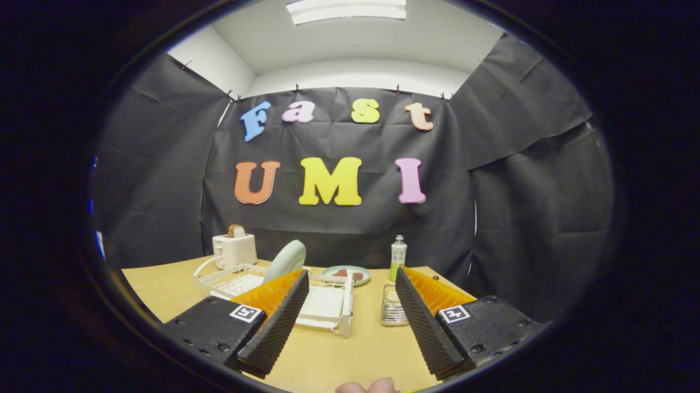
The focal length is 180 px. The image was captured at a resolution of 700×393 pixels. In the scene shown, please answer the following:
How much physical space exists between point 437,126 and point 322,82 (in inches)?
44.60

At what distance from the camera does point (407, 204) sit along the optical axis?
97.6 centimetres

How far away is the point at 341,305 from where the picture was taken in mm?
396

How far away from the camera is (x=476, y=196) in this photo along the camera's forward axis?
0.921 m

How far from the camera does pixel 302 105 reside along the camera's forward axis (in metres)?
1.042

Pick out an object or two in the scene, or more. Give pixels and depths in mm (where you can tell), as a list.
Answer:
- white dish rack (328, 302): 411 mm
- white toaster (235, 248): 566 mm
- wooden table (339, 355)
- pale green plate (286, 260)
- green-and-white bottle (398, 255): 630 mm
- small wire basket (391, 311)

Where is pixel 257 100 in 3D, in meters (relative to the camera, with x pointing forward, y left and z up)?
(1.034, 0.791, 0.939)

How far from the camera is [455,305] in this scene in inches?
2.79

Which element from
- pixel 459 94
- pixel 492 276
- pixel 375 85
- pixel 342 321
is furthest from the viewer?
pixel 375 85

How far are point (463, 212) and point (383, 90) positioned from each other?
1162 millimetres

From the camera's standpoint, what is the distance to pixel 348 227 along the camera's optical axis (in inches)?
37.44

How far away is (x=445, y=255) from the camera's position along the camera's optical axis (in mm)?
921

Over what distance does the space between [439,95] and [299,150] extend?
1342mm

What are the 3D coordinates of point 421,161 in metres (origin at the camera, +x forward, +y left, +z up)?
(1.001, -0.405, 0.275)

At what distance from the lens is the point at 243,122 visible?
100.3cm

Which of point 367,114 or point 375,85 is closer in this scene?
point 367,114

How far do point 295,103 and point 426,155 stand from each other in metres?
1.008
